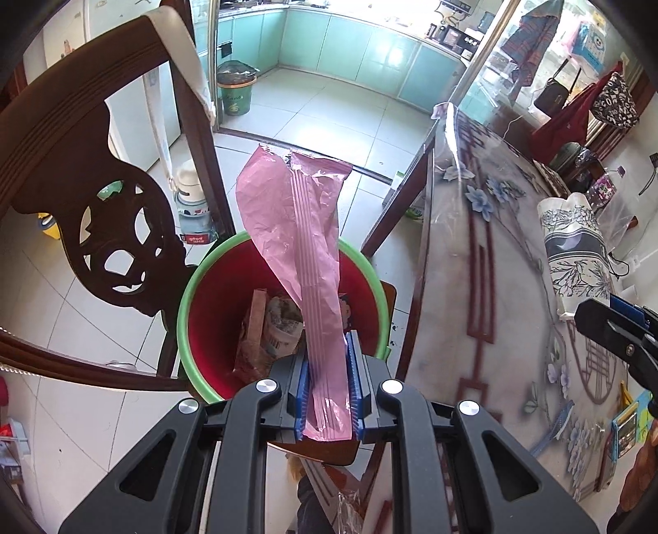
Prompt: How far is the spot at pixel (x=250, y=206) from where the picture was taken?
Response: 4.9 in

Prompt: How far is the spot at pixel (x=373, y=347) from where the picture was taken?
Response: 11.4 in

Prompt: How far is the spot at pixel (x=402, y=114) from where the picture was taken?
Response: 74.0 in

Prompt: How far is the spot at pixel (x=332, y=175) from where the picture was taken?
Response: 5.4 in

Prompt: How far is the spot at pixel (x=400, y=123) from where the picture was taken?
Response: 70.2 in

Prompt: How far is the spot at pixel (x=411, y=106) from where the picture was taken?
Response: 78.2 in

